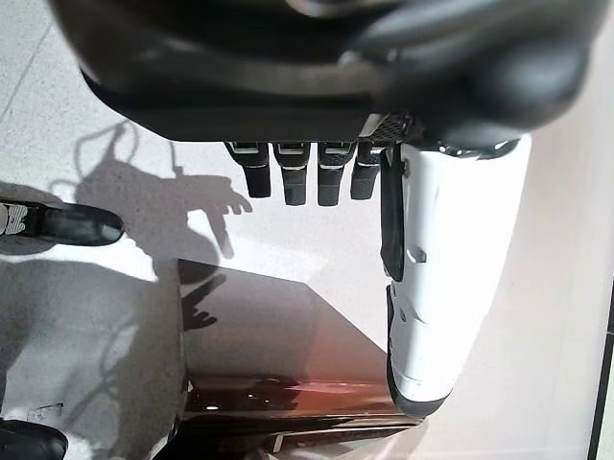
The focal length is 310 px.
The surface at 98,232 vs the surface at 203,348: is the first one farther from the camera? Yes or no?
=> Yes
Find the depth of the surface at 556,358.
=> 125 centimetres
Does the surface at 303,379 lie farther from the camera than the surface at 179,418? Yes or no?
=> Yes
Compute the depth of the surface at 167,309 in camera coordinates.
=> 63 centimetres
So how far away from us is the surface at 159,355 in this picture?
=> 62 centimetres
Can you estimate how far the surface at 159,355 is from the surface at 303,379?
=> 42 centimetres
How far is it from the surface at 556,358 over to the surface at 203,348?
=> 150 centimetres
